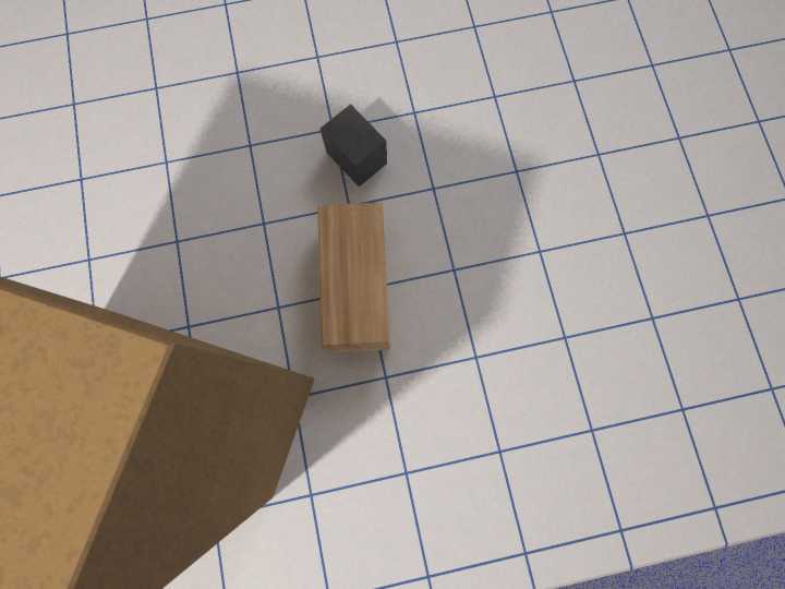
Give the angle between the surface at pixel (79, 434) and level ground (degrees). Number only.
0

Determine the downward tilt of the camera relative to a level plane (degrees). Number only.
78

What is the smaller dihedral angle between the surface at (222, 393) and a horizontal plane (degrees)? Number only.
90

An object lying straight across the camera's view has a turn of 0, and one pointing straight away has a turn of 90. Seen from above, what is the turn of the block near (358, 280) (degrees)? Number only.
87

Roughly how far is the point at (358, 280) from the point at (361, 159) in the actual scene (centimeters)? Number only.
7.1

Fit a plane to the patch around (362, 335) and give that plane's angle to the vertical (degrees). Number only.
90

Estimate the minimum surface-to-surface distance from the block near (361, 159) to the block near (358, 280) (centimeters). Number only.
2.3

